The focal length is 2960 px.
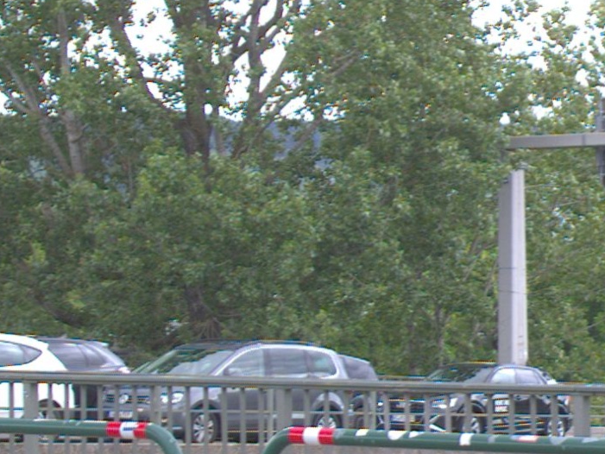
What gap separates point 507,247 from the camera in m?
76.8

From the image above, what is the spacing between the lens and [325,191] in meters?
63.5

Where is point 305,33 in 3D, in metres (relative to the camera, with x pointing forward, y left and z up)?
(66.03, -0.06, 4.29)

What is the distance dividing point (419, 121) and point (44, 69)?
8.44 meters

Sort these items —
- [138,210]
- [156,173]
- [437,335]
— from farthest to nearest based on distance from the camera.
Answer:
[437,335] > [156,173] > [138,210]

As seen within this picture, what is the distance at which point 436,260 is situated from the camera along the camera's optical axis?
65.9 meters

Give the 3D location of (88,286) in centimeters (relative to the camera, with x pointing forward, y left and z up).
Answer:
(6547, 470, -131)

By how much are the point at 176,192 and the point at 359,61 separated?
1028 cm

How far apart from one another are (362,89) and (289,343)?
231 inches

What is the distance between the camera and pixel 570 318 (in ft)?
249

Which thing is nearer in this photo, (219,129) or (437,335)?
(219,129)

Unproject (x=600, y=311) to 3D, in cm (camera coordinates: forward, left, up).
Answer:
(7615, -770, -217)

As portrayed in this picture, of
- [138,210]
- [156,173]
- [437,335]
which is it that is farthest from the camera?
[437,335]

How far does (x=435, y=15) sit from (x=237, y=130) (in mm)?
7059

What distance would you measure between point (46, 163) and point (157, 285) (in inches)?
158

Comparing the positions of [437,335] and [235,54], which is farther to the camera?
[437,335]

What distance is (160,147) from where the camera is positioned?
66.8 meters

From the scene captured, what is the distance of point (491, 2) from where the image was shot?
65.5m

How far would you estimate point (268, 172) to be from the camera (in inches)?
2419

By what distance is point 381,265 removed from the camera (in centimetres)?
6312

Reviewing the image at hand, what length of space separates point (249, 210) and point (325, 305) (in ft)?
10.3

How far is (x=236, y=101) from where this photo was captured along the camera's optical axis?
64.3m
